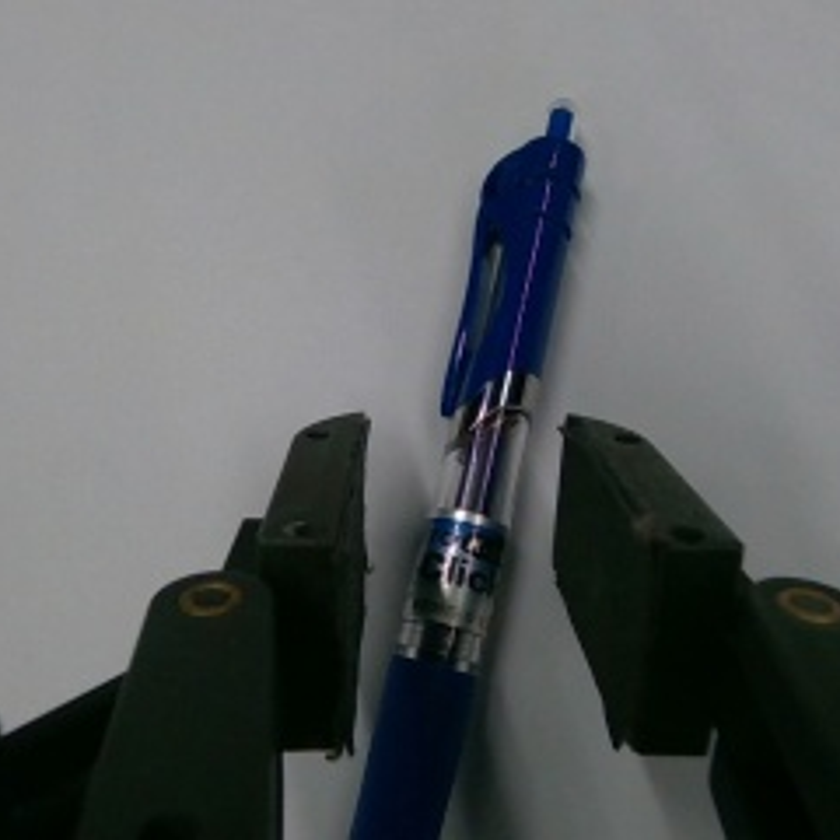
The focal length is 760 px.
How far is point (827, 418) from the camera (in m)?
0.12
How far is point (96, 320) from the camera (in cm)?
13.5
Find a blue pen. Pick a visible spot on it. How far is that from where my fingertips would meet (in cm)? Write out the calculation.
Where the fingertips would meet: pixel (447, 464), depth: about 11.2 cm
Blue pen: pixel (530, 190), depth: about 12.4 cm
Forward = object depth - fingertip depth = 12.4 - 11.2 = 1.2 cm
Right of the fingertips: about 1.5 cm
Down from the fingertips: about -4.4 cm
Distance = sqrt(forward^2 + right^2 + down^2) = sqrt(1.2^2 + 1.5^2 + (-4.4)^2) = 4.8 cm
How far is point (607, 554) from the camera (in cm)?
7.8
